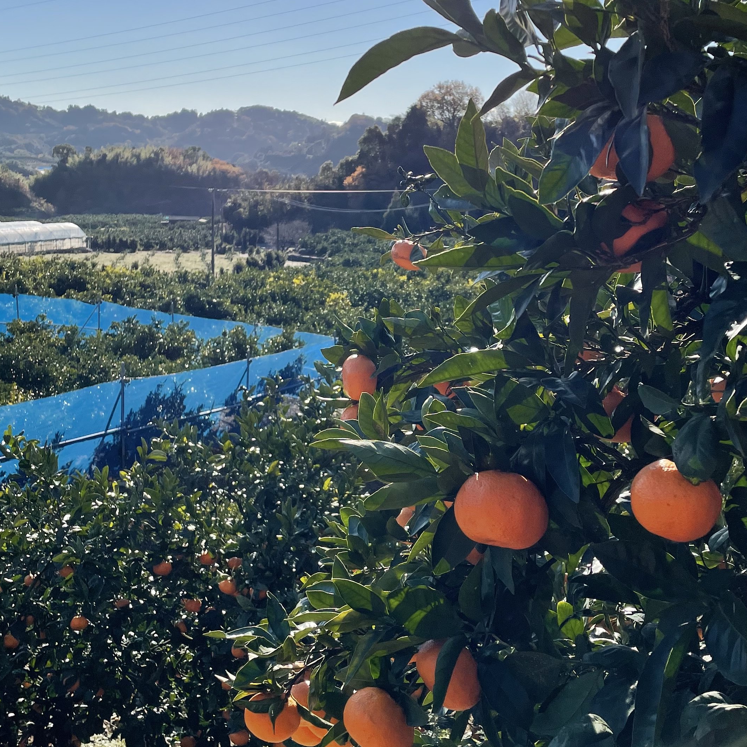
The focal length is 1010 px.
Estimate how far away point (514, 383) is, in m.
0.823
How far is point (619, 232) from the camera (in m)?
0.779
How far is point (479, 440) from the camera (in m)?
0.821
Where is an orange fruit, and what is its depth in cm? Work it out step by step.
Position in the image: (673, 503)
Edge pixels: (631, 483), (714, 521)
Size in the image = sqrt((714 - 631)^2 + (521 - 483)^2) = 91 px
Physical size: about 6.7 cm
Depth = focal length * physical size / size in the image = 1010 * 6.7 / 91 = 74.4 cm
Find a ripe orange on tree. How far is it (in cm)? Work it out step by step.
Position in the image: (502, 510)
Edge pixels: (456, 496), (547, 524)
Size in the image = sqrt((547 - 456)^2 + (524 - 496)^2) = 95 px
Physical size: about 7.2 cm
Depth = focal length * physical size / size in the image = 1010 * 7.2 / 95 = 76.5 cm
